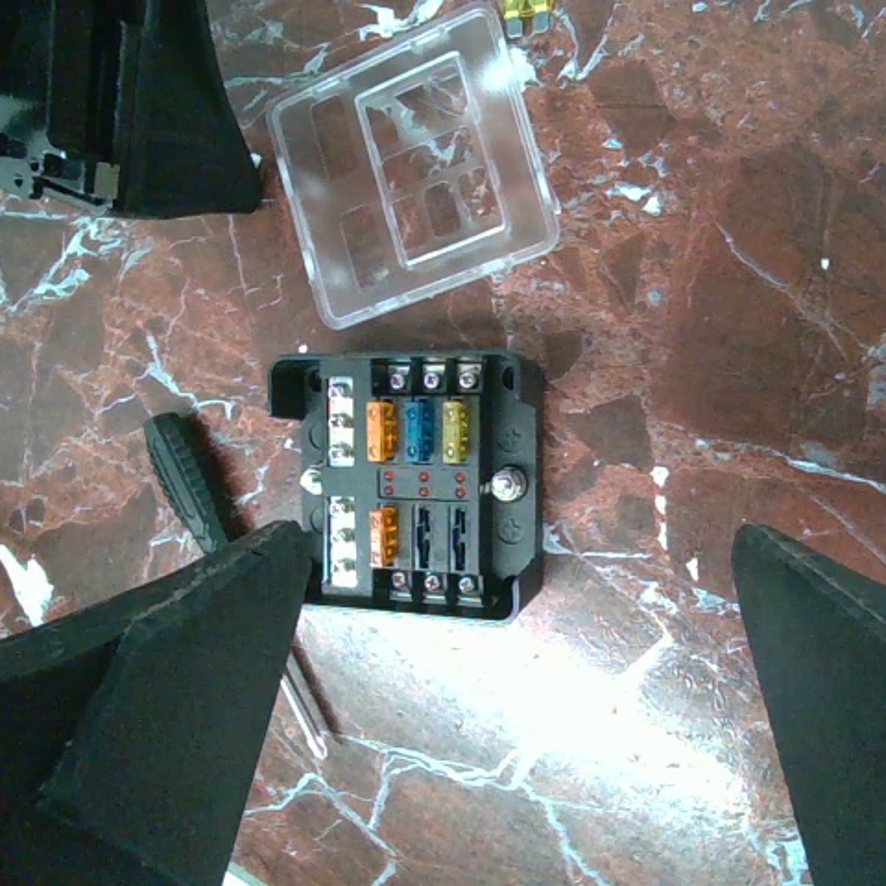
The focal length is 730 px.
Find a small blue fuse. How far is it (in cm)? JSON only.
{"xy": [418, 414], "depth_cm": 22.7}
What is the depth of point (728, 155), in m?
0.230
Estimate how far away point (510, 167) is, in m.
0.229
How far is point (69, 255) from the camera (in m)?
0.301
